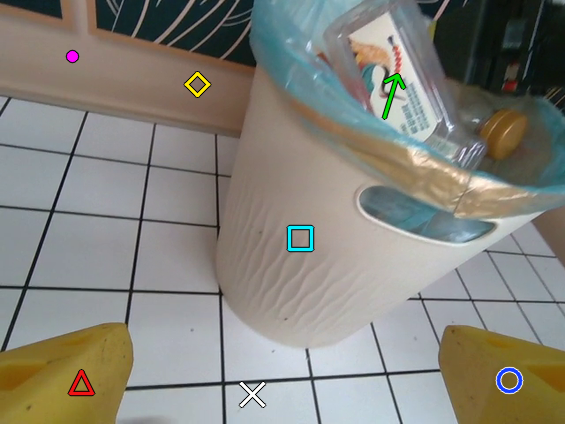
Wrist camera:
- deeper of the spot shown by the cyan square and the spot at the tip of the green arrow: The spot shown by the cyan square.
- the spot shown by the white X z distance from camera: 357 millimetres.
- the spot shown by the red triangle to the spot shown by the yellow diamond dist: 566 millimetres.
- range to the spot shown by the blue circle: 67 millimetres.
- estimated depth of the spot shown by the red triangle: 72 millimetres.
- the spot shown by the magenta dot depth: 511 millimetres.
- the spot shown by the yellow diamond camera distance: 572 millimetres.
